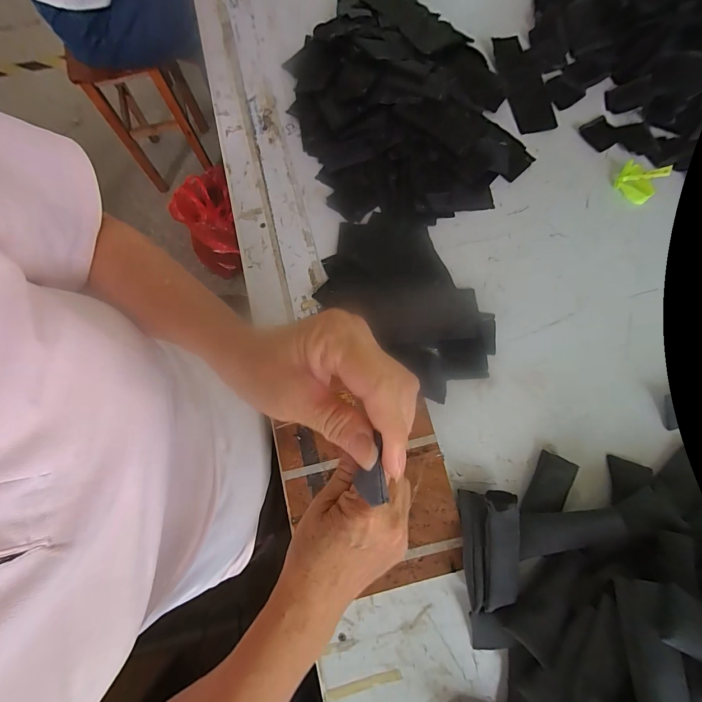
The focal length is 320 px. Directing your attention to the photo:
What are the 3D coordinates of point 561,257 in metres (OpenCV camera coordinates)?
(0.283, -0.125, 0.434)

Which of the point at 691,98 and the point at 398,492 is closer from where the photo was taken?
the point at 398,492

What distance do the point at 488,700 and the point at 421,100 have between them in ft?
2.312

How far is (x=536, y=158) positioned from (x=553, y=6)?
0.256 m

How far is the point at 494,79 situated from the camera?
497mm

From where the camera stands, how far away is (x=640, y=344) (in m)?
0.402

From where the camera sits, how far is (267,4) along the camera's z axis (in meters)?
0.547

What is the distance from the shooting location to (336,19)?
0.483 m

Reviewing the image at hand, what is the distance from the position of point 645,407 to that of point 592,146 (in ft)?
1.249

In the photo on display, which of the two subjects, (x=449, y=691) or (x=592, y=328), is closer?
(x=449, y=691)

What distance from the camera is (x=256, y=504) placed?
1.240 feet

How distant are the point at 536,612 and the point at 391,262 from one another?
402 mm

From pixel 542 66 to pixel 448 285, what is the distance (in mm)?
403

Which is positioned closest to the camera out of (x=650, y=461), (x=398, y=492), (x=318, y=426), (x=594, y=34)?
(x=318, y=426)

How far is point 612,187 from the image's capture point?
1.500ft

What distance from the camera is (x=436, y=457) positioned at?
1.198 ft

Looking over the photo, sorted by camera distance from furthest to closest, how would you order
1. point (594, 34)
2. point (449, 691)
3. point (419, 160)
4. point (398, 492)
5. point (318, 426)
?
point (594, 34), point (419, 160), point (449, 691), point (398, 492), point (318, 426)

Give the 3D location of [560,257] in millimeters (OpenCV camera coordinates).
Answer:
(281, -126, 434)

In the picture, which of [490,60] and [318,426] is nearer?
[318,426]

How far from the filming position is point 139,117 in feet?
4.357

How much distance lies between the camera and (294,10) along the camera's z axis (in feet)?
1.780

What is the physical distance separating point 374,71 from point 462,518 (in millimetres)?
574

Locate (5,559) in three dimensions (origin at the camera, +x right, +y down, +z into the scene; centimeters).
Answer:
(-14.7, 8.9, 13.8)
